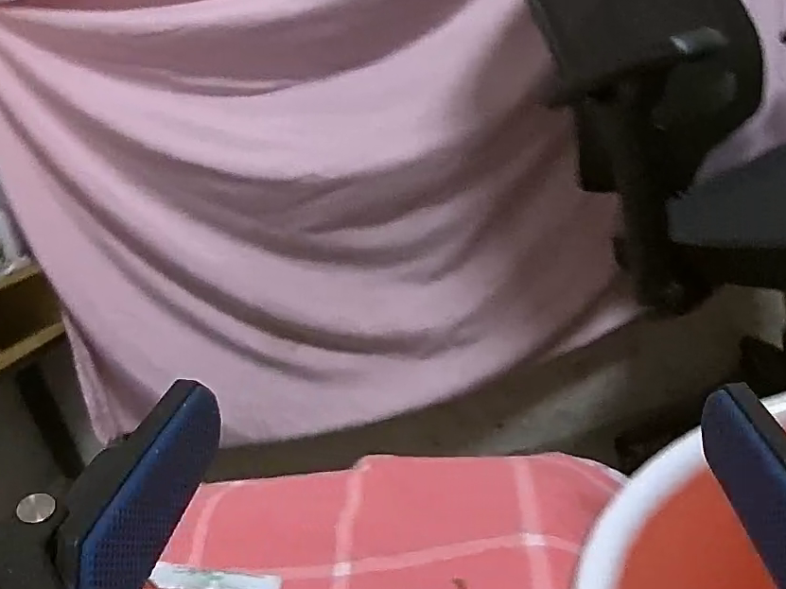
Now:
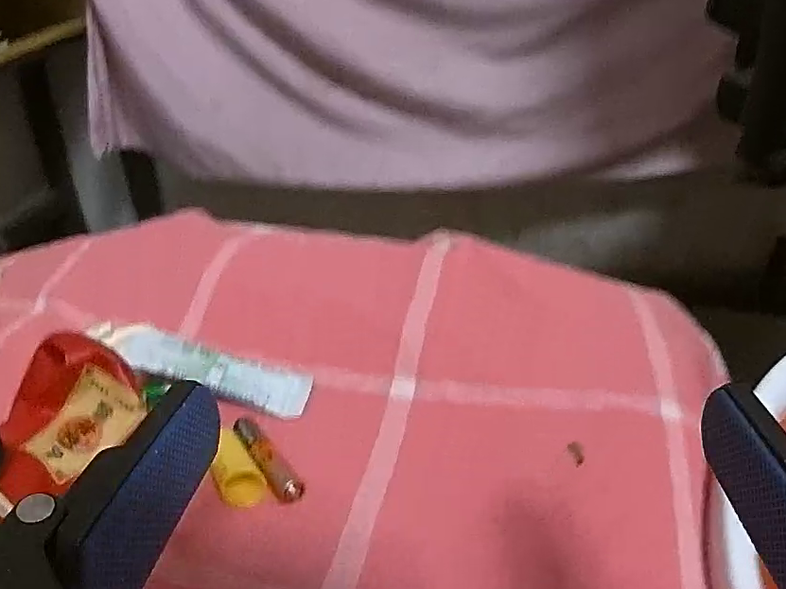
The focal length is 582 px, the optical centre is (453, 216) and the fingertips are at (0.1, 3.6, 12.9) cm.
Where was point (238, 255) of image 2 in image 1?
[221, 504]
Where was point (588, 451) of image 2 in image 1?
[470, 582]
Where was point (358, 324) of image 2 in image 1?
[308, 535]
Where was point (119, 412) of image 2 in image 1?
out of view
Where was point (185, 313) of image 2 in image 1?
[190, 549]
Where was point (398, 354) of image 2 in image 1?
[337, 547]
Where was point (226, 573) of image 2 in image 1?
out of view
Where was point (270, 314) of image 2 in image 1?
[248, 540]
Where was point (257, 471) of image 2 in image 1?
out of view
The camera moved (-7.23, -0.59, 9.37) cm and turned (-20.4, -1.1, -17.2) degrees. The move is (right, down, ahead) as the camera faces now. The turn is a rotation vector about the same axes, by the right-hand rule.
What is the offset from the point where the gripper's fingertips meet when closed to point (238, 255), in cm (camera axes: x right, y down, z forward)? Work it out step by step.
In image 1: (221, 504)
Lens distortion: too large to triangulate
Depth ≈ 28.2 cm
Right of the camera ≈ -10.9 cm
Down from the camera ≈ 2.0 cm
From the fingertips = (right, down, depth) - fingertips = (-10.9, 2.0, 28.2) - (0.1, 3.6, 12.9) = (-11.0, -1.6, 15.3) cm
Between the fingers? no
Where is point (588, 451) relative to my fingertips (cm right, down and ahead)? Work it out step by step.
In image 1: (470, 582)
Lens distortion: too large to triangulate
Depth ≈ 18.9 cm
Right of the camera ≈ 4.8 cm
Down from the camera ≈ 8.3 cm
From the fingertips = (right, down, depth) - fingertips = (4.8, 8.3, 18.9) - (0.1, 3.6, 12.9) = (4.7, 4.7, 6.0) cm
Between the fingers? no
